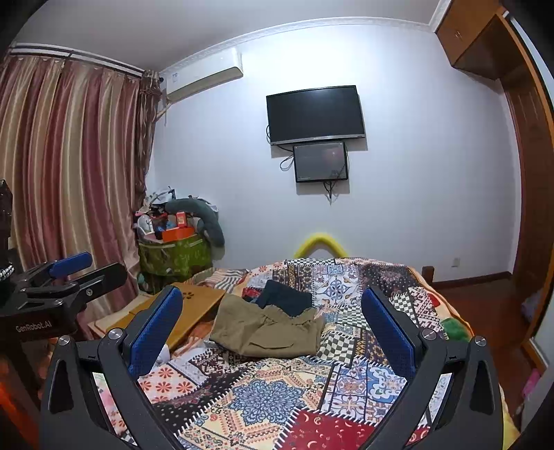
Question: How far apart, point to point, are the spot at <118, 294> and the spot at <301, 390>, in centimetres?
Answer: The distance is about 168.9 centimetres.

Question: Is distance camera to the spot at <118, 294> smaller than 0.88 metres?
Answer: no

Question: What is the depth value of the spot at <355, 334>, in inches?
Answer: 19.1 inches, roughly.

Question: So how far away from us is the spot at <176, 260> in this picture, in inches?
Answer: 62.4 inches.

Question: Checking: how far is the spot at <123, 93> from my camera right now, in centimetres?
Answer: Roughly 146.3 centimetres from the viewpoint.

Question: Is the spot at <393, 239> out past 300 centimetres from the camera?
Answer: no

